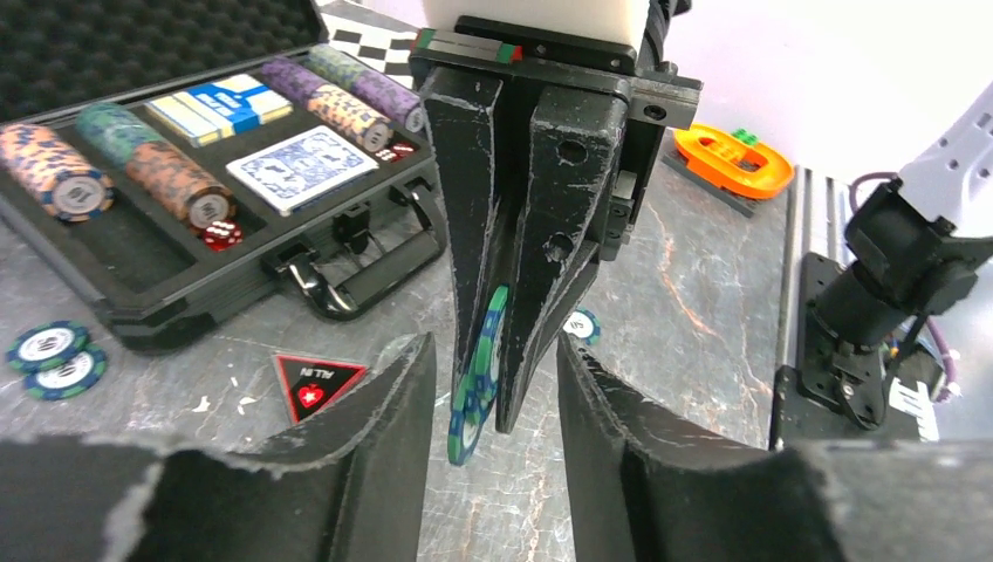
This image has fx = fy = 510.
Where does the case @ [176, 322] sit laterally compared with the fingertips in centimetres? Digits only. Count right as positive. -20.0
